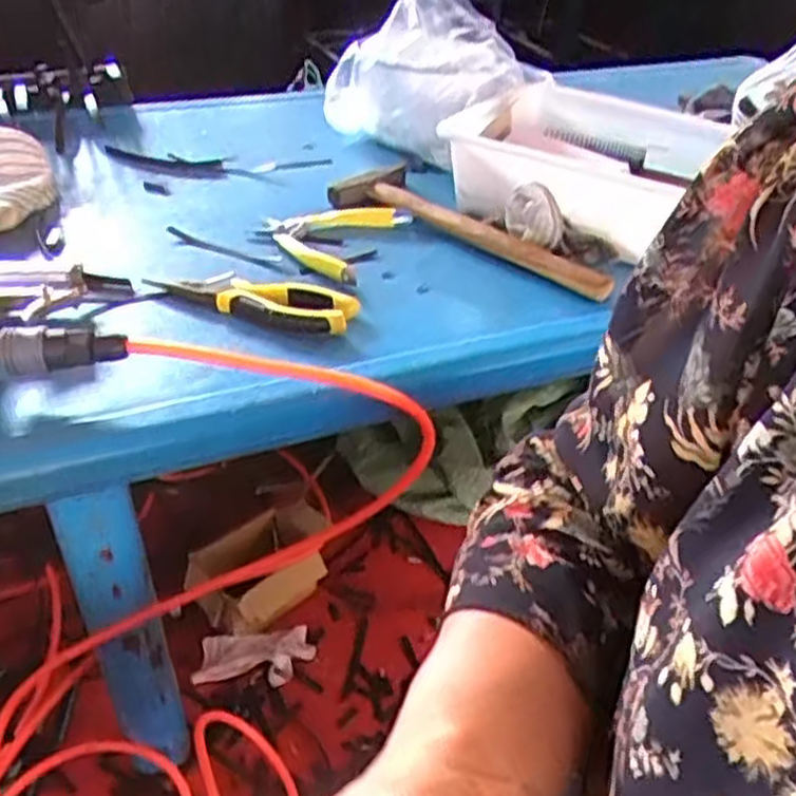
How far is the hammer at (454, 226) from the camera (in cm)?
73.3
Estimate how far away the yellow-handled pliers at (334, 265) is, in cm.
69.8
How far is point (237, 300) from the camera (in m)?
0.612
